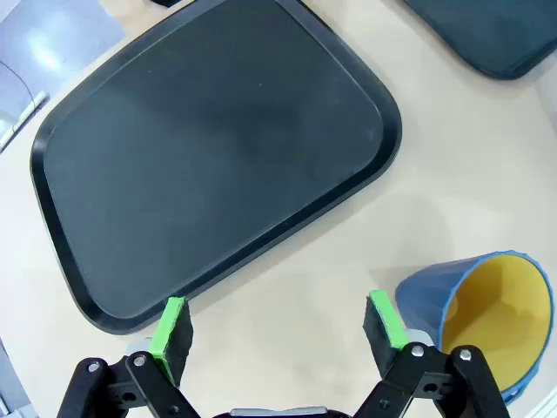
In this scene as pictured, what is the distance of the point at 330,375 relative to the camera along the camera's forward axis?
235mm

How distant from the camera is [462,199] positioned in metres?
0.24

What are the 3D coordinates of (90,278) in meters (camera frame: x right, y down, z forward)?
(-0.182, 0.062, 0.264)

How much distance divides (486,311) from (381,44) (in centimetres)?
25.5

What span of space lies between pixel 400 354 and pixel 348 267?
0.512 feet

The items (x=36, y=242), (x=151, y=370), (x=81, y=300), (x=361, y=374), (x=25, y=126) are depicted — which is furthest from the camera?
(x=25, y=126)

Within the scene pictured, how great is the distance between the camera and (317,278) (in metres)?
0.25

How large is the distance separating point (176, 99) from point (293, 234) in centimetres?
16.8

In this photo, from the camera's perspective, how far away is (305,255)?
250mm

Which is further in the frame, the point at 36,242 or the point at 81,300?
the point at 36,242

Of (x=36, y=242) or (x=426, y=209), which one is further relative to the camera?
(x=36, y=242)

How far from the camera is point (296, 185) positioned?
25.4 cm

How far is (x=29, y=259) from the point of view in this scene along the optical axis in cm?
28.0

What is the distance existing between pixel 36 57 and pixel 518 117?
2209mm

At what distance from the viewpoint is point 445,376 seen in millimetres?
84

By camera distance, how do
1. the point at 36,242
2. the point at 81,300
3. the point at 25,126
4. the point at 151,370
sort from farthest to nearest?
the point at 25,126 > the point at 36,242 > the point at 81,300 > the point at 151,370

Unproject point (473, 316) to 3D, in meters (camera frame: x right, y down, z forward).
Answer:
(0.147, 0.077, 0.198)

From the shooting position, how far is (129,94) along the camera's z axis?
0.933 feet

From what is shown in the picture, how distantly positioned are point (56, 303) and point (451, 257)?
0.39 m

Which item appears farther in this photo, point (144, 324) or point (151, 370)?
point (144, 324)

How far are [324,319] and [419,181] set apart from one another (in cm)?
13.9

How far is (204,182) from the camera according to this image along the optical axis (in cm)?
26.3

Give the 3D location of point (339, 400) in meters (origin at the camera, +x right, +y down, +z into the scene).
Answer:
(0.052, 0.157, 0.231)
